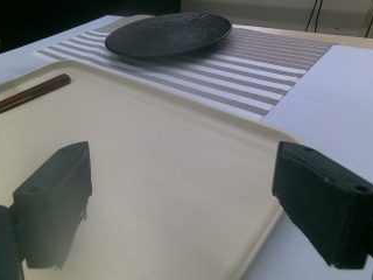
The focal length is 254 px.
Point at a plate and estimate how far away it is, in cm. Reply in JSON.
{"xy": [169, 32], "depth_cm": 45.4}
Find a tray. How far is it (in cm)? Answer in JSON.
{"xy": [158, 152], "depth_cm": 21.8}
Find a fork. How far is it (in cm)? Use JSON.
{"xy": [0, 110], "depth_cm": 30.9}
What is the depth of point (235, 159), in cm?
19.9
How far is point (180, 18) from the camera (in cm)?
48.1
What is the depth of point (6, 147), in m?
0.253
